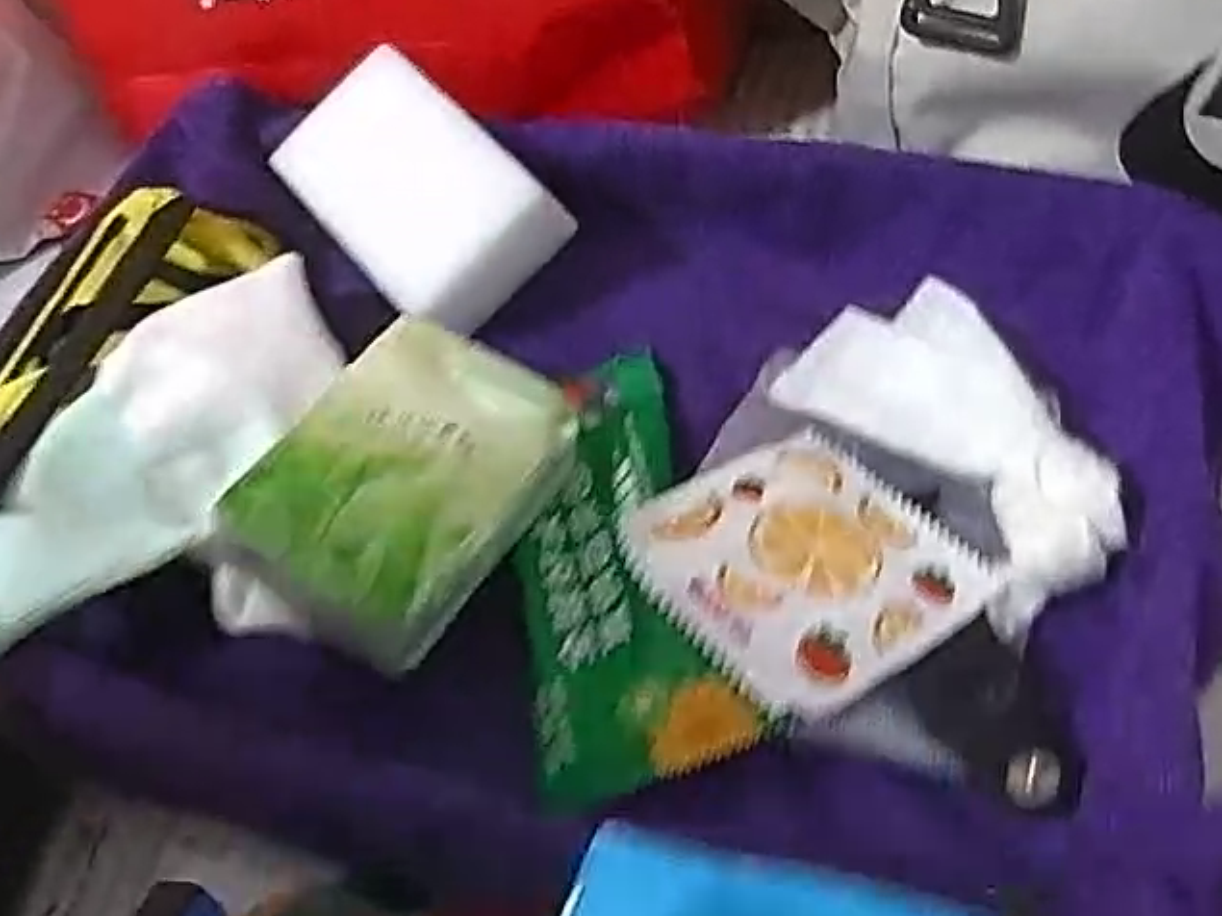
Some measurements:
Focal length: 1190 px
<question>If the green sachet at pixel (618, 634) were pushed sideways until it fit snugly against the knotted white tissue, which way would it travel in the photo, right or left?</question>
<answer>right</answer>
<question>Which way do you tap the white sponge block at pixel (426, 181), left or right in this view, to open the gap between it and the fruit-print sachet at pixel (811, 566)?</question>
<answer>left</answer>
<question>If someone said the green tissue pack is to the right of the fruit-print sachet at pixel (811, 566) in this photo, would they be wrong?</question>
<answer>yes</answer>
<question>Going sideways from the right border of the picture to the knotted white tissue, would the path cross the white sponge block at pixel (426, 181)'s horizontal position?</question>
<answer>no</answer>
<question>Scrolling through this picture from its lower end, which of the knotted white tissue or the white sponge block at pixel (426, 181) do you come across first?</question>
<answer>the knotted white tissue</answer>
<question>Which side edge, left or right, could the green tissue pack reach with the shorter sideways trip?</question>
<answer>left</answer>
